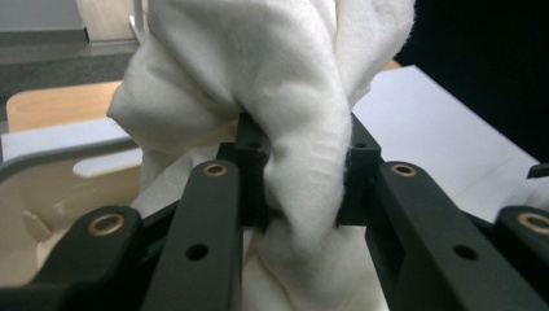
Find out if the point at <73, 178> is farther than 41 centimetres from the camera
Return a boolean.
false
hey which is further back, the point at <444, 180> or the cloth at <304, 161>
the point at <444, 180>
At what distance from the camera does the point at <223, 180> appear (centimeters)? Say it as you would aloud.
seven centimetres
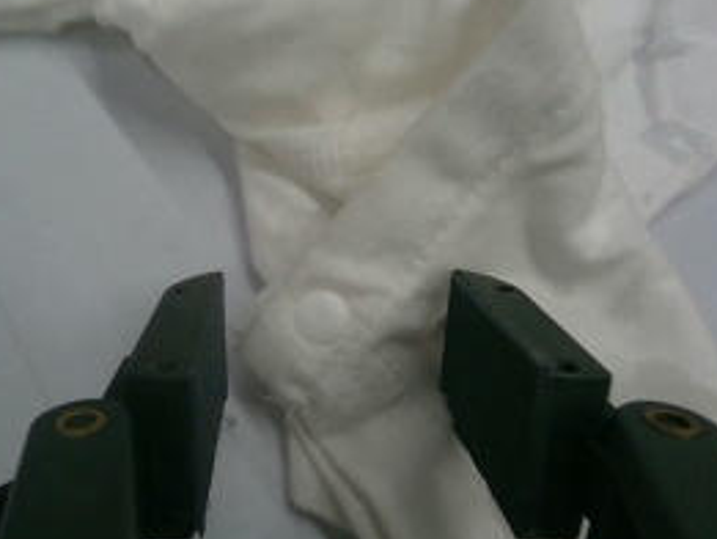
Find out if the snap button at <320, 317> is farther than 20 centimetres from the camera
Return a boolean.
false
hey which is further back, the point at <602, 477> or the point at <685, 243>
the point at <685, 243>
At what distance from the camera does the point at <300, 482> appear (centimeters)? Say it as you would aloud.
eleven centimetres
